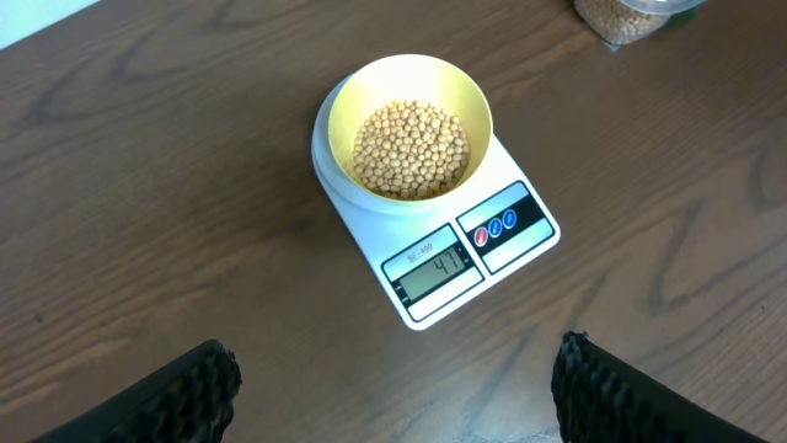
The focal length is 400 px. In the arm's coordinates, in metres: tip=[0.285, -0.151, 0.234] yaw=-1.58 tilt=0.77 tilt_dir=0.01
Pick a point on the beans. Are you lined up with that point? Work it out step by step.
Beans: at (412, 151)
Spot straight below the gripper: (398, 357)
Error right in the image ≈ 0.011 m
Error up in the image ≈ 0.155 m
Image right, in the arm's axes = (cos(yaw), sin(yaw)) = (cos(-1.58), sin(-1.58)) = (-0.009, -1.000)
Image up, in the arm's axes = (-sin(yaw), cos(yaw)) = (1.000, -0.009)
Move = error right × image right + error up × image up = 0.011 × (-0.009, -1.000) + 0.155 × (1.000, -0.009) = (0.155, -0.012) m
New position = tip + move = (0.285, -0.151) + (0.155, -0.012) = (0.440, -0.163) m
Distance to move = √(0.155² + (-0.012)²) = 0.155 m
Lined up (within 0.02 m)? 0.155 ≥ 0.02, so no
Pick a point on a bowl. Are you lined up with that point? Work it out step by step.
Bowl: at (406, 71)
Spot straight below the gripper: (398, 357)
Error right in the image ≈ 0.005 m
Error up in the image ≈ 0.213 m
Image right, in the arm's axes = (cos(yaw), sin(yaw)) = (cos(-1.58), sin(-1.58)) = (-0.009, -1.000)
Image up, in the arm's axes = (-sin(yaw), cos(yaw)) = (1.000, -0.009)
Move = error right × image right + error up × image up = 0.005 × (-0.009, -1.000) + 0.213 × (1.000, -0.009) = (0.213, -0.007) m
New position = tip + move = (0.285, -0.151) + (0.213, -0.007) = (0.498, -0.158) m
Distance to move = √(0.213² + (-0.007)²) = 0.213 m
Lined up (within 0.02 m)? 0.213 ≥ 0.02, so no
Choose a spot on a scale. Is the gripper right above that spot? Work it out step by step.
Scale: at (370, 240)
Spot straight below the gripper: (398, 357)
Error right in the image ≈ -0.023 m
Error up in the image ≈ 0.091 m
Image right, in the arm's axes = (cos(yaw), sin(yaw)) = (cos(-1.58), sin(-1.58)) = (-0.009, -1.000)
Image up, in the arm's axes = (-sin(yaw), cos(yaw)) = (1.000, -0.009)
Move = error right × image right + error up × image up = -0.023 × (-0.009, -1.000) + 0.091 × (1.000, -0.009) = (0.091, 0.022) m
New position = tip + move = (0.285, -0.151) + (0.091, 0.022) = (0.376, -0.129) m
Distance to move = √(0.091² + 0.022²) = 0.094 m
Lined up (within 0.02 m)? 0.094 ≥ 0.02, so no
